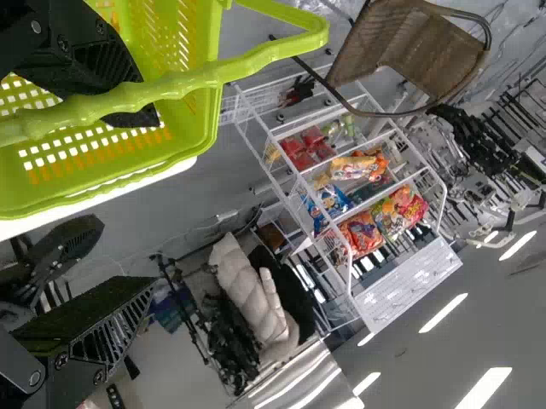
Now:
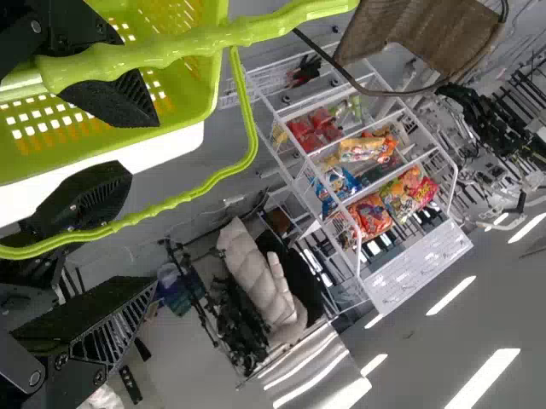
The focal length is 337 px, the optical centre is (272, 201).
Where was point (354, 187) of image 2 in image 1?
[346, 205]
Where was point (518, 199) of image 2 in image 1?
[507, 218]
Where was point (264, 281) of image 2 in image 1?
[256, 298]
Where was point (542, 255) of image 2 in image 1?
[532, 273]
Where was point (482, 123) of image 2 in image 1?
[472, 143]
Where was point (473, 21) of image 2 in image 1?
[459, 48]
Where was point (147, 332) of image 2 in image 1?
[136, 350]
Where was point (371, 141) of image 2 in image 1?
[363, 160]
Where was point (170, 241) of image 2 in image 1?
[162, 256]
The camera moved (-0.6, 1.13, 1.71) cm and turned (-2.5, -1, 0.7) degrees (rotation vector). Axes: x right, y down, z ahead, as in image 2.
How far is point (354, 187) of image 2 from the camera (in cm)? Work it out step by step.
Same point in image 1: (346, 205)
Lens distortion: small
Corrected for the turn = (346, 205) rotated by (2.5, 1, -0.7) degrees = (352, 189)
Disparity in x = 352 - 354 = -2 px, too small to triangulate
Depth by eye ~ 175.9 cm
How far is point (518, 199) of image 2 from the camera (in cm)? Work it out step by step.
Same point in image 1: (507, 218)
Lens distortion: small
Corrected for the turn = (507, 218) rotated by (2.5, 1, -0.7) degrees = (516, 200)
Disparity in x = 516 - 518 = -2 px, too small to triangulate
Depth by eye ~ 313.8 cm
